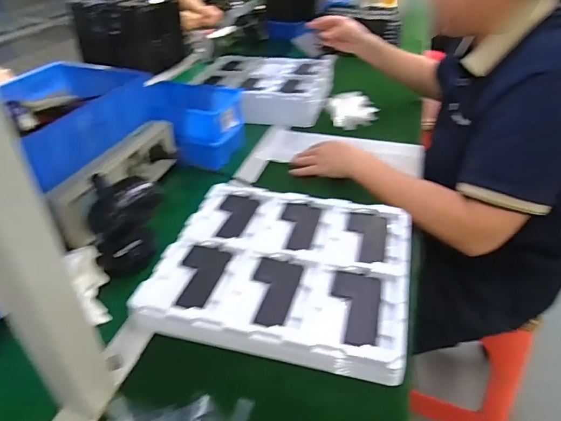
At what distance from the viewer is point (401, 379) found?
433mm

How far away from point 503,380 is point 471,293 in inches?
12.80

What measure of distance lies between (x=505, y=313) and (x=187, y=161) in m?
0.652

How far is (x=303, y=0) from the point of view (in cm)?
163.6

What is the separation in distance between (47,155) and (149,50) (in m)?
0.791

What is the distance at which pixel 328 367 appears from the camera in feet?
1.424

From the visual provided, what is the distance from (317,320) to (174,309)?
165mm

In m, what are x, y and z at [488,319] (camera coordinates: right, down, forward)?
(0.383, 0.200, 0.769)

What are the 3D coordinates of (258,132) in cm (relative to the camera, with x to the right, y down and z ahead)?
(-5.1, -17.6, 94.1)

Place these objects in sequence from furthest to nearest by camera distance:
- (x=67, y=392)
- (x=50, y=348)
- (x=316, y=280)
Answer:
(x=316, y=280) > (x=67, y=392) > (x=50, y=348)

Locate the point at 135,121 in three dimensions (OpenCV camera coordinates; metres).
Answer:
(-0.254, -0.156, 0.727)

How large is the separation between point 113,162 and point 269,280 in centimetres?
29.5

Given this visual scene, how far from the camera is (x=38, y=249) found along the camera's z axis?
302mm

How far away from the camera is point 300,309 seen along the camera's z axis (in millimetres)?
486

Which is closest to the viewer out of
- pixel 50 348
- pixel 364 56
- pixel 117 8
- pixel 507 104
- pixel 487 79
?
pixel 50 348

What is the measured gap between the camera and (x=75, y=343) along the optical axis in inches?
14.43

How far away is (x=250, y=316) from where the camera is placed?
477mm

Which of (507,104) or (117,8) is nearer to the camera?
(507,104)

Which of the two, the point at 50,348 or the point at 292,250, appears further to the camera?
the point at 292,250

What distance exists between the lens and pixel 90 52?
4.106ft

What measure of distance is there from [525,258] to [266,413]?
543 mm

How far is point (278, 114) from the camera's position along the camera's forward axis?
93.5cm

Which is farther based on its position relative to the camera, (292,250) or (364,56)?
(364,56)
